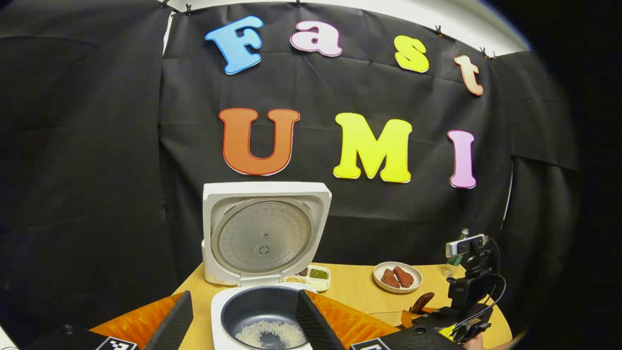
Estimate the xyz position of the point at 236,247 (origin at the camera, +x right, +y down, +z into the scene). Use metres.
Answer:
(-0.131, 0.150, 0.373)

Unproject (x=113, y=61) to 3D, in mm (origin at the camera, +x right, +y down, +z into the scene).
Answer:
(-626, -490, 460)

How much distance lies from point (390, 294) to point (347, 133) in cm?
66.6

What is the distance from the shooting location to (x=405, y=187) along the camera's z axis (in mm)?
885

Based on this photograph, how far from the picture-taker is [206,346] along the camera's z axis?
292 millimetres

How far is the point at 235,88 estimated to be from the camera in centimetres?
80.7

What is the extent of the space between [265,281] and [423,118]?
3.010 feet

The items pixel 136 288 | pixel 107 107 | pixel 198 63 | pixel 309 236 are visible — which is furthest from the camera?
pixel 198 63

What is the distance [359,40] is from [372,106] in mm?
362

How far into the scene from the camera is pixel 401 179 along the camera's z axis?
887mm

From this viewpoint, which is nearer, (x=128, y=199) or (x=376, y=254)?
(x=128, y=199)

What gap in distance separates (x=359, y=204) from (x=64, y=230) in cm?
103.7

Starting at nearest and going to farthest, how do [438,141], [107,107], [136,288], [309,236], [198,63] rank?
[309,236] → [107,107] → [136,288] → [198,63] → [438,141]

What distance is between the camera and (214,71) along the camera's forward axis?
2.569ft

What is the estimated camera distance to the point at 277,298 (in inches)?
16.25

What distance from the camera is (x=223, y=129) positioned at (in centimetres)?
81.4

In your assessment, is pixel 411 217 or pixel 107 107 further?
pixel 411 217

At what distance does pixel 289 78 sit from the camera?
83.5cm

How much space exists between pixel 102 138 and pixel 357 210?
963 millimetres

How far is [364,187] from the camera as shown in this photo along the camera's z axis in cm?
88.1

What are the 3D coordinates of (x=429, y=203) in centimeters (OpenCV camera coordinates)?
(52.6, 12.4, 88.8)

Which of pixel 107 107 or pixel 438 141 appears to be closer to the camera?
pixel 107 107

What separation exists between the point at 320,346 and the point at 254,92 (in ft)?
2.955
